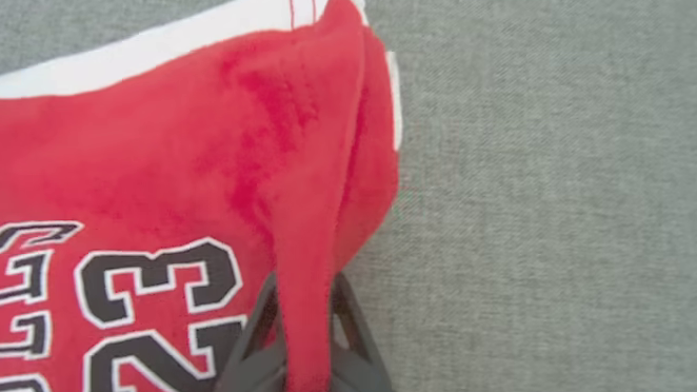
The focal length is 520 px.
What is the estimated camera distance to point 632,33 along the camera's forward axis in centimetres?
17.1

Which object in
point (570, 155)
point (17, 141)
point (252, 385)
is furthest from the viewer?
point (570, 155)

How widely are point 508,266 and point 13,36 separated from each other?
6.11 inches

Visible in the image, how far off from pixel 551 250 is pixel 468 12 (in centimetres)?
7.8

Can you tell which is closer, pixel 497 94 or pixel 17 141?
pixel 17 141

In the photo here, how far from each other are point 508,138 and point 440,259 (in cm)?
4.2

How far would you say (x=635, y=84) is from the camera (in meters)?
0.163

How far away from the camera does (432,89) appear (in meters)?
0.155

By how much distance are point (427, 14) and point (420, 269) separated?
0.080m

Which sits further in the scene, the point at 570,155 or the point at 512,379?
the point at 570,155

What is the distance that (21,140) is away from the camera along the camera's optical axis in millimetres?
128

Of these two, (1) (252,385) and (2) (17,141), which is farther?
(2) (17,141)

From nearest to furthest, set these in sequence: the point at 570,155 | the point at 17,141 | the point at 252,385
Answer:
the point at 252,385
the point at 17,141
the point at 570,155

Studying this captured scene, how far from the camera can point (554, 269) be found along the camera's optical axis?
140 millimetres

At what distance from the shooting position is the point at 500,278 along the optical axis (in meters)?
0.138

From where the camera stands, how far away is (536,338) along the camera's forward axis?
13.4cm

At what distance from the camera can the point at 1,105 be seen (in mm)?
135

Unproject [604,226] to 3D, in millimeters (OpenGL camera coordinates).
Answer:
(71, -8, -146)

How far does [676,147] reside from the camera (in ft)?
0.517

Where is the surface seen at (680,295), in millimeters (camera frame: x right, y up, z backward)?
(90, -27, -142)

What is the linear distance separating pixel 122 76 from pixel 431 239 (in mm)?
95

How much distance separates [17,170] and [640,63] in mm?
181

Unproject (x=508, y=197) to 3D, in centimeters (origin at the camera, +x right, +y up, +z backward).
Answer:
(4.4, -0.1, -14.5)
